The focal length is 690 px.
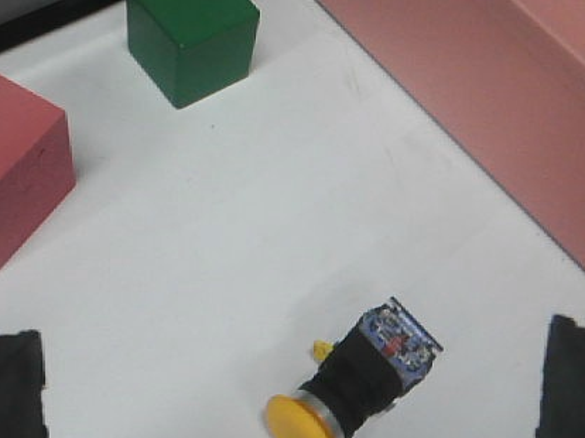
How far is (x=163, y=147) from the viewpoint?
35.6cm

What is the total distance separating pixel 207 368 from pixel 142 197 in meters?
0.091

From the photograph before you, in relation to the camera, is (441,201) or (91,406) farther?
(441,201)

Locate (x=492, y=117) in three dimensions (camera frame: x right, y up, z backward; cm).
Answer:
(10.4, 5.2, -36.0)

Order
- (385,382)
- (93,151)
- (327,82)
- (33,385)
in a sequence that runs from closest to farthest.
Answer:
(33,385), (385,382), (93,151), (327,82)

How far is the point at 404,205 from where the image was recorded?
0.369m

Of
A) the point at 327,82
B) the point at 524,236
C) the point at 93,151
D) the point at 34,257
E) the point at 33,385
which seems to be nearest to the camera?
the point at 33,385

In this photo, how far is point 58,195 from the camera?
12.68 inches

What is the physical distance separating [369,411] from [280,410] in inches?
1.55

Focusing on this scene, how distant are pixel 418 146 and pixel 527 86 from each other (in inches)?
2.97

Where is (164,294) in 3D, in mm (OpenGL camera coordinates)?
(-59, -35, -319)

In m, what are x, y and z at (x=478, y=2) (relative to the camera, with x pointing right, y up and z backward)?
(0.087, 0.101, -0.325)

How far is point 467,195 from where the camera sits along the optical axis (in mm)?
379

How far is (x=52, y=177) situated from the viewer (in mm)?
306

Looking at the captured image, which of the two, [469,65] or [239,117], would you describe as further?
[239,117]

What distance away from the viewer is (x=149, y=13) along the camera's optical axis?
337mm

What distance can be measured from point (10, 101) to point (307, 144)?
154 millimetres

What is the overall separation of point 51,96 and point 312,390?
7.91 inches

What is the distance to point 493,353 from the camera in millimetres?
338

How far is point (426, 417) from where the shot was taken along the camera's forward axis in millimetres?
316

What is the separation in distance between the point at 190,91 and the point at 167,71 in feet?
0.053

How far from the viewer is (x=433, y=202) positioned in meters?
0.373
